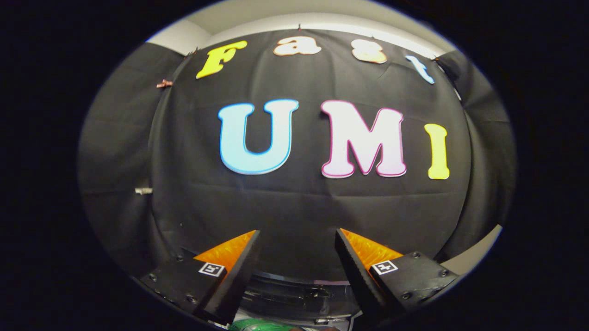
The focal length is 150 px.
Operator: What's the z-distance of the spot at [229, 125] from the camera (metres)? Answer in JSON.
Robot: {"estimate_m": 0.544}
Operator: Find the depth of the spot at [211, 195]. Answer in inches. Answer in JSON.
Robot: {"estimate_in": 20.9}
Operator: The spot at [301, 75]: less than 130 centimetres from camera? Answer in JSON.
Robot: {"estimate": true}
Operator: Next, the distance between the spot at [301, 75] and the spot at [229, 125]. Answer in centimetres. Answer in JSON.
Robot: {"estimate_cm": 38.3}
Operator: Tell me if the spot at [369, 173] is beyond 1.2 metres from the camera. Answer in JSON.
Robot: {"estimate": false}
